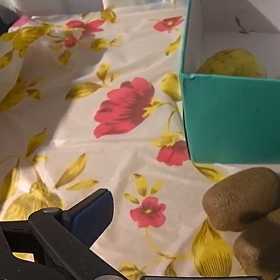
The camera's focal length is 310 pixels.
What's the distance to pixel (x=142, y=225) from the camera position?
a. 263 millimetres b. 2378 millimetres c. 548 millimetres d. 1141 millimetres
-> a
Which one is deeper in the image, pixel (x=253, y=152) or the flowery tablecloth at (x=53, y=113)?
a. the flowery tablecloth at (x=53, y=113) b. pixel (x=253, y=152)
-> a
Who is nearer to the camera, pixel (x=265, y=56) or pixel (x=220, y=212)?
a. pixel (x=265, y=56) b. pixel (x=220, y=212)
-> b
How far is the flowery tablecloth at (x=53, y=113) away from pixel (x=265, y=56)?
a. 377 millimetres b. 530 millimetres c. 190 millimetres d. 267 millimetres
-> d
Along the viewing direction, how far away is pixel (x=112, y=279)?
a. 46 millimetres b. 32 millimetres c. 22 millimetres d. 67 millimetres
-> d
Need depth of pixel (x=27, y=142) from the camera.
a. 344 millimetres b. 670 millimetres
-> a
